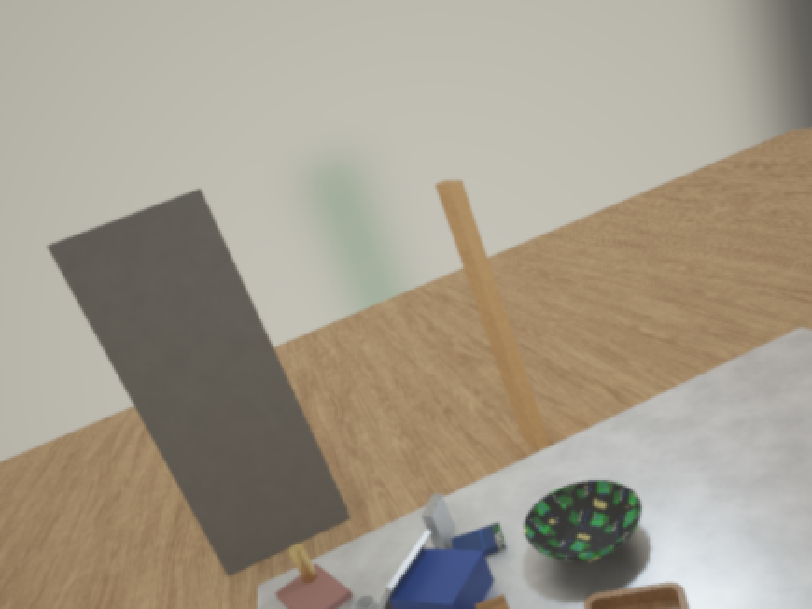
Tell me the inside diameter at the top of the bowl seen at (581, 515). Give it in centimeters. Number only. 14.8
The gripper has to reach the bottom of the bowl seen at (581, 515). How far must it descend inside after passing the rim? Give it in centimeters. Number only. 3.9
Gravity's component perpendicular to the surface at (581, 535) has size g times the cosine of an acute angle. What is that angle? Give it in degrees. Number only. 1
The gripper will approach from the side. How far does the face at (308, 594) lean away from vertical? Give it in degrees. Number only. 90
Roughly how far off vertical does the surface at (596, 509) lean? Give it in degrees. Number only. 49
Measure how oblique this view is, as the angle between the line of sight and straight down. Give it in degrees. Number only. 76
